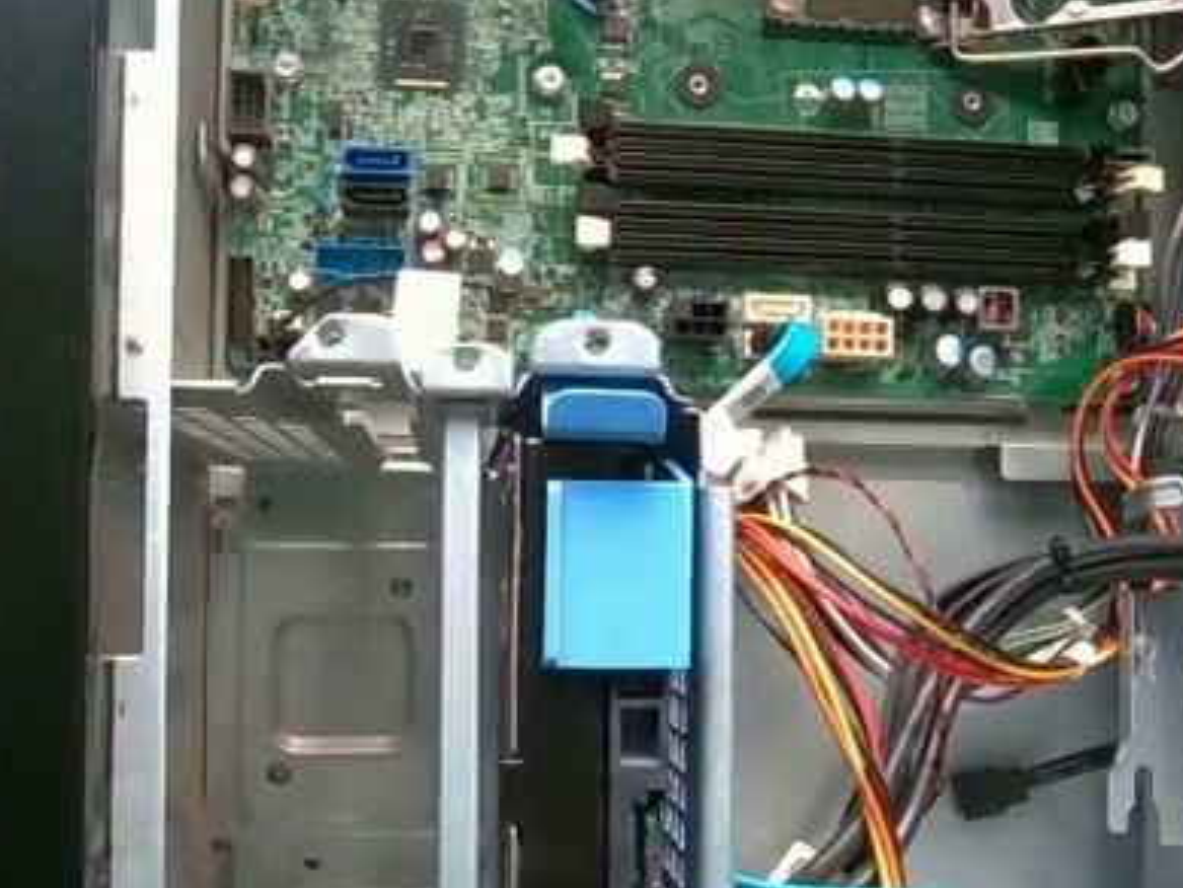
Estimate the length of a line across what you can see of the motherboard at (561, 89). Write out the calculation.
Actual span ≈ 24.1 cm
Edge pixels: (229, 89), (1144, 89)
Apparent span = 1144 - 229 = 915 px
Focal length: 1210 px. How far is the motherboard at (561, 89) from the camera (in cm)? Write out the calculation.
Distance from the camera = focal length × actual span / apparent span = 1210 × 24.1 / 915 = 31.9 cm
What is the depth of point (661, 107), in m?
0.31
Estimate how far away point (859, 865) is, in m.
0.26
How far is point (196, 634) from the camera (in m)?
0.29
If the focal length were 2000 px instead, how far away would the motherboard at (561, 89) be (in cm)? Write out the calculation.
Distance from the camera = focal length × actual span / apparent span = 2000 × 24.1 / 915 = 52.7 cm
